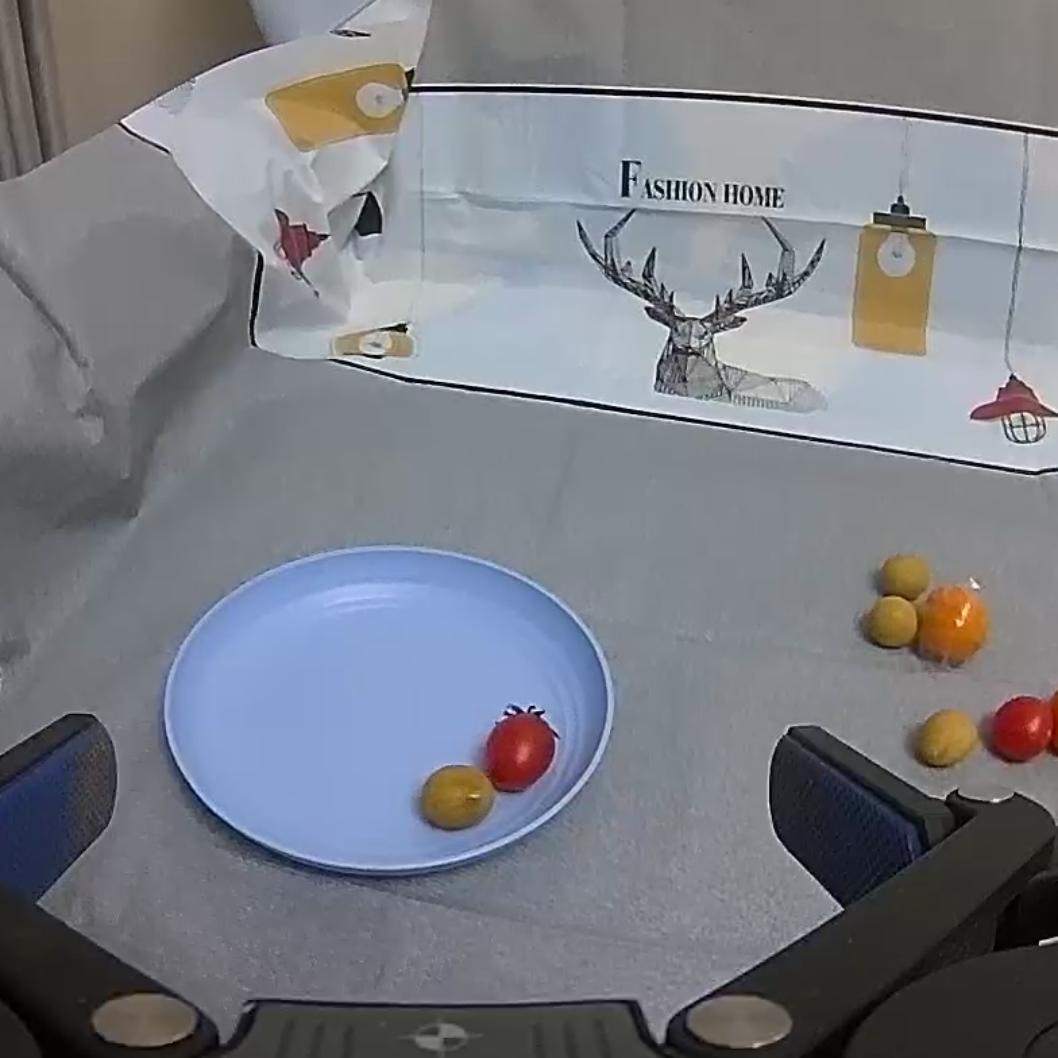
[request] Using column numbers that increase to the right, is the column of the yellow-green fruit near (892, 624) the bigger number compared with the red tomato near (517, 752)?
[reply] Yes.
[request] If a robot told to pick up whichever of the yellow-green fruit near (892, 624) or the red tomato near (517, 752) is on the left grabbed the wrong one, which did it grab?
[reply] The yellow-green fruit.
